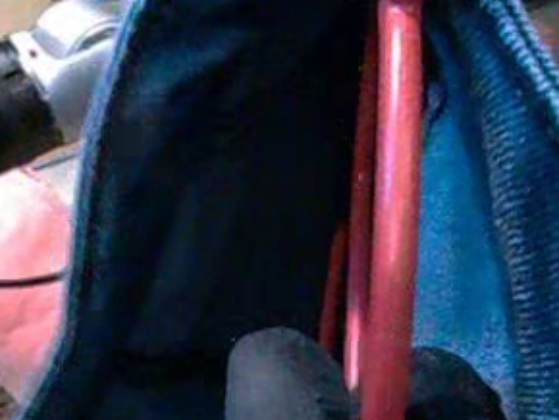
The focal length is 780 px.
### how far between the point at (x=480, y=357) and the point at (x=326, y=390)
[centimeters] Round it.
4

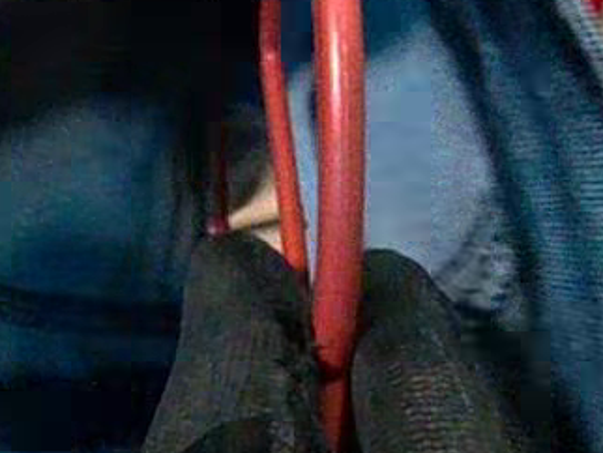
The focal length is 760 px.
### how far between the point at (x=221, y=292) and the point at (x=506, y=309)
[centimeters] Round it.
6

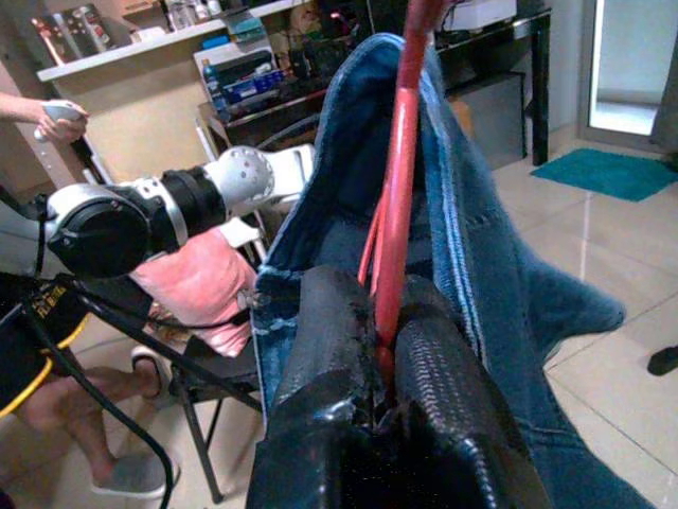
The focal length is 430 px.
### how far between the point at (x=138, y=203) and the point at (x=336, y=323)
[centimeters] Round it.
32

